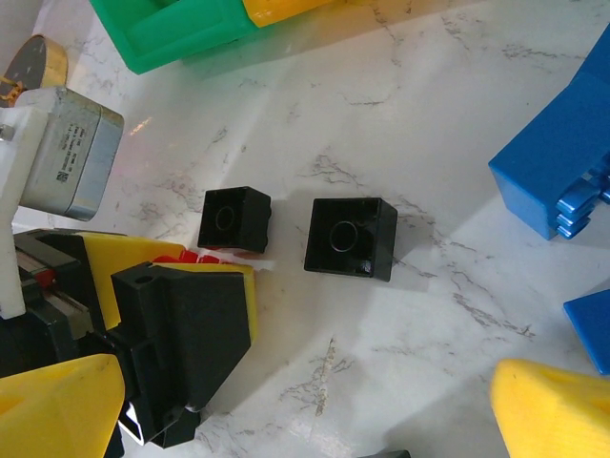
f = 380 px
<question>distance camera point (302,167)
Answer in inches.</question>
<answer>8 inches.</answer>
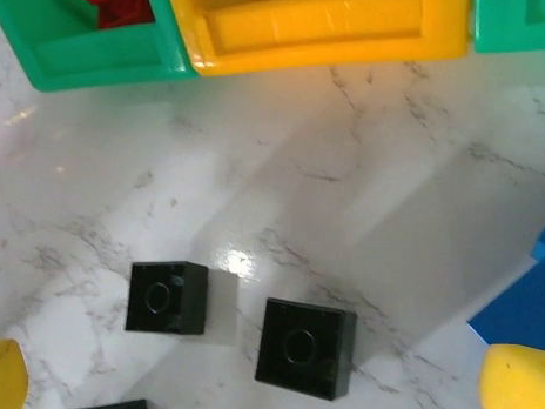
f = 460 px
<question>distance camera point (430,31)
Answer in inches.</question>
<answer>7 inches.</answer>
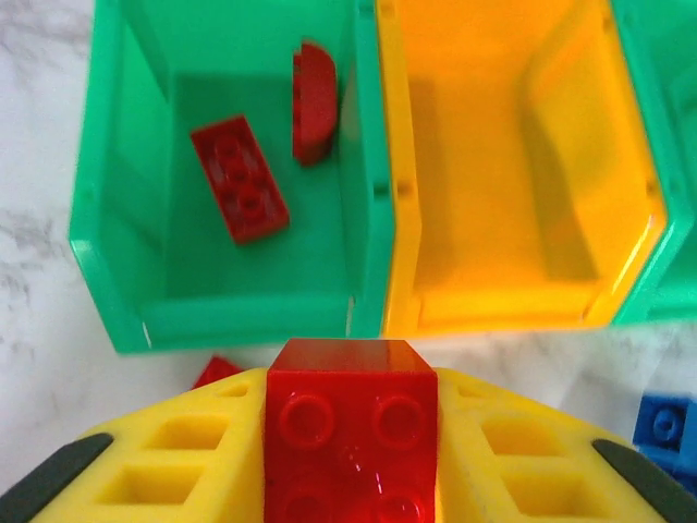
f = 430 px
<question>distance camera point (438,355)
Answer in inches.</question>
<answer>9 inches.</answer>
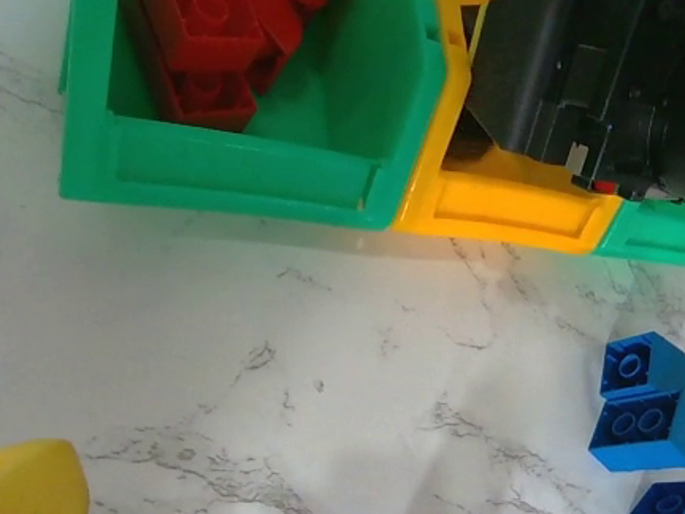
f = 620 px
<question>distance camera point (162,53)
Answer in inches.</question>
<answer>9 inches.</answer>
